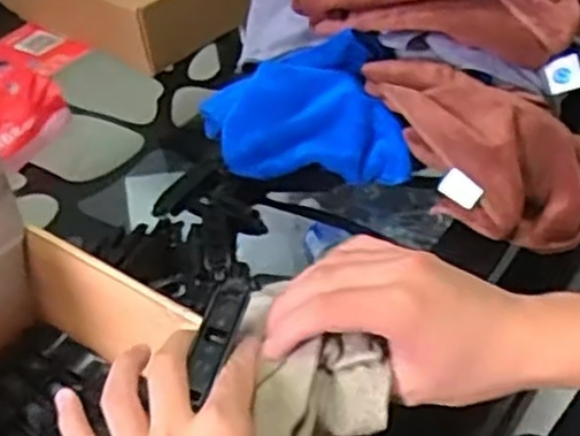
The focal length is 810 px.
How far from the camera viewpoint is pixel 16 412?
59.1 cm

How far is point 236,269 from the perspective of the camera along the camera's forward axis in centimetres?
66.9

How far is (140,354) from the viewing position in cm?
42.5

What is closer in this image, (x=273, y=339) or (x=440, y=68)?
(x=273, y=339)

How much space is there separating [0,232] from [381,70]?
352 mm

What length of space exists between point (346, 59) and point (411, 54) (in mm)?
63

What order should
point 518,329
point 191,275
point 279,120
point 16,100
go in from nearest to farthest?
point 518,329 → point 191,275 → point 279,120 → point 16,100

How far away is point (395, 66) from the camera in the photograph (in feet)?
2.361

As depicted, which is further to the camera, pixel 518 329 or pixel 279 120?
pixel 279 120

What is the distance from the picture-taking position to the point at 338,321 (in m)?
0.408

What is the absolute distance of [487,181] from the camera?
667mm

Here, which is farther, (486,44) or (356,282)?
(486,44)

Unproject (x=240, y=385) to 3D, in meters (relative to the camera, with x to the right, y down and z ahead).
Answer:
(-0.024, 0.083, 0.404)

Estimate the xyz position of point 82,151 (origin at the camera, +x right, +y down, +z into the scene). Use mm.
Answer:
(-234, -75, 928)

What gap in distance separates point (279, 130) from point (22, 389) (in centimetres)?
30.3

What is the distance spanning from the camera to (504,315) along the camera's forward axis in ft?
1.349

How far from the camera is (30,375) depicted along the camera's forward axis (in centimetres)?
60.6

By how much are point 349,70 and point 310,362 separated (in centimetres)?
40.1

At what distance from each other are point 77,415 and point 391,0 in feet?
1.455

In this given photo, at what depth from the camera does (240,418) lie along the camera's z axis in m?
0.385

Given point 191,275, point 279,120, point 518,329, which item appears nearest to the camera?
point 518,329

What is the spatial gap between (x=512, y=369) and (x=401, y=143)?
1.129ft

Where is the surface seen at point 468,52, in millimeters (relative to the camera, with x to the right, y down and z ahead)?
(160, -148, 715)
